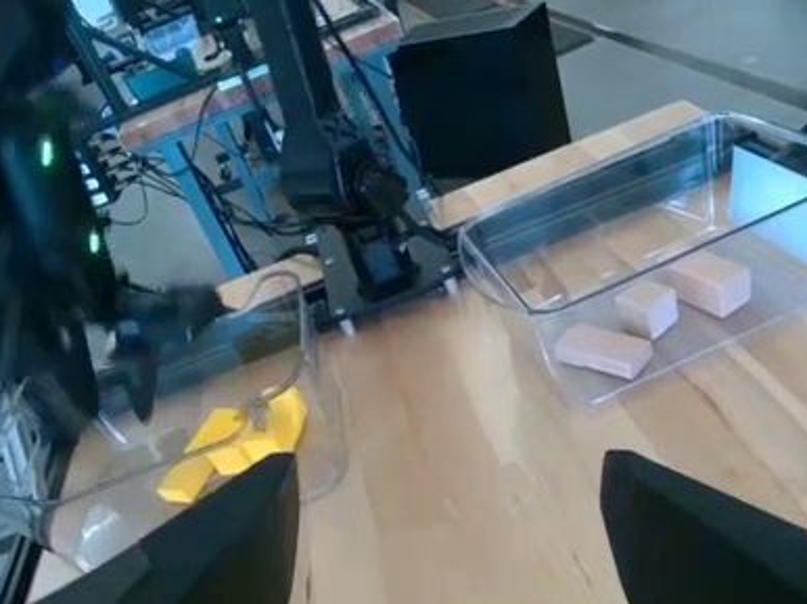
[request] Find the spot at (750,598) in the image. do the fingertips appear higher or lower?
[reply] In the image, the fingertips appear higher than the spot at (750,598).
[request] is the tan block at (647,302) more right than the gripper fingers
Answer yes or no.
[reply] yes
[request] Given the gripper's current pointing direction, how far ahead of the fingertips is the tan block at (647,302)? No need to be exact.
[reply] Still 37 centimetres.
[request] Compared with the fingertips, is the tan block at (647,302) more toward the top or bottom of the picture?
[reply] The tan block at (647,302) is closer to the top edge than the fingertips.
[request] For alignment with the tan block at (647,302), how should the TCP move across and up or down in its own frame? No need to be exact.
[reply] The gripper should go 17 centimetres to the right and 7 centimetres down.
